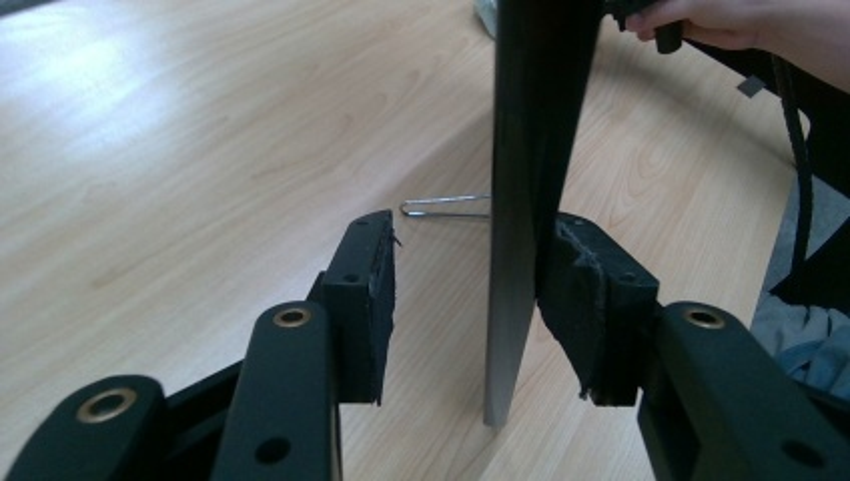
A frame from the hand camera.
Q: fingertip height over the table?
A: I'd estimate 169 millimetres.
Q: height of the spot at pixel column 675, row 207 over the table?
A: It's 0 millimetres up.
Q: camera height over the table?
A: It's 262 millimetres up.
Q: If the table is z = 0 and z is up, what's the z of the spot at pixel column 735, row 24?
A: Its height is 86 millimetres.
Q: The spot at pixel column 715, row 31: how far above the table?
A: Its height is 71 millimetres.
